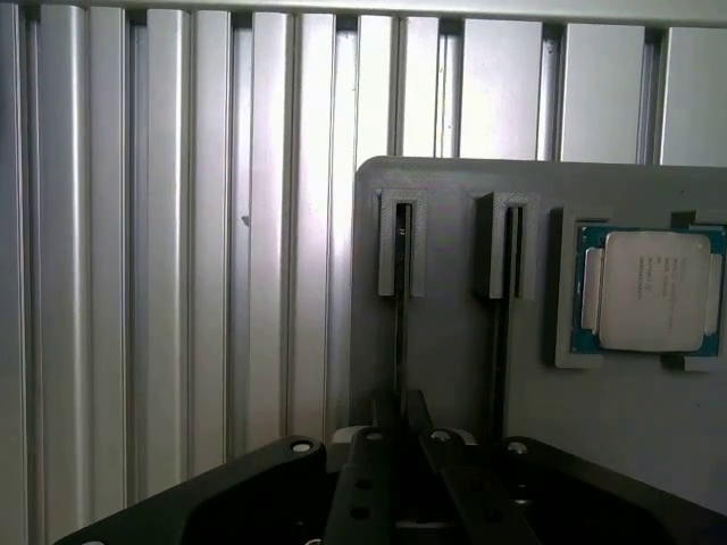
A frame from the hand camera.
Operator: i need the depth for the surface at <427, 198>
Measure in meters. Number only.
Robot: 0.166
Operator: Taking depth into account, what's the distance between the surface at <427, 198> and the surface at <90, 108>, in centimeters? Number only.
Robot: 13.5
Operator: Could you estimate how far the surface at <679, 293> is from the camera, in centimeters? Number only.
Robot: 15.5
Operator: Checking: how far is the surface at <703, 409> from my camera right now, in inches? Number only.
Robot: 6.7
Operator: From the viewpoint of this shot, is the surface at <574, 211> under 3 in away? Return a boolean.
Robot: false
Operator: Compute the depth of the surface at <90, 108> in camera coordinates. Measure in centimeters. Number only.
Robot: 17.1
